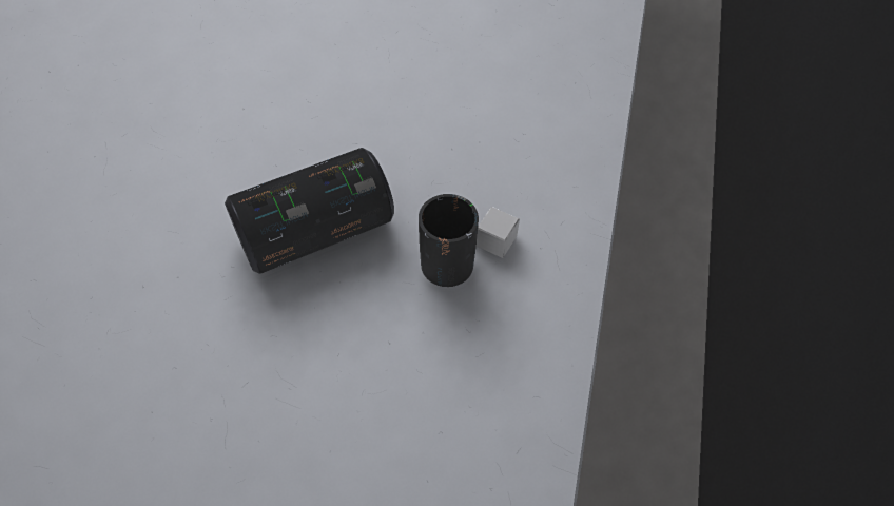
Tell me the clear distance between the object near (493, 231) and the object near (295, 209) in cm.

approximately 6.9 centimetres

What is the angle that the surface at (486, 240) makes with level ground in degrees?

approximately 90 degrees

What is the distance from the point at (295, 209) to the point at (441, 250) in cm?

approximately 11.6 centimetres

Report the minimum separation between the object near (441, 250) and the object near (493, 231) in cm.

approximately 0.8 centimetres

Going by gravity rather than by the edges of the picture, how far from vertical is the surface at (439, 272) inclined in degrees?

approximately 1 degree

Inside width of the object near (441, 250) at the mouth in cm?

approximately 4.0 centimetres

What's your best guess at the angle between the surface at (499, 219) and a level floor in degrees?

approximately 0 degrees

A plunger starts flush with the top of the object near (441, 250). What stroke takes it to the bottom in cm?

approximately 6.0 centimetres

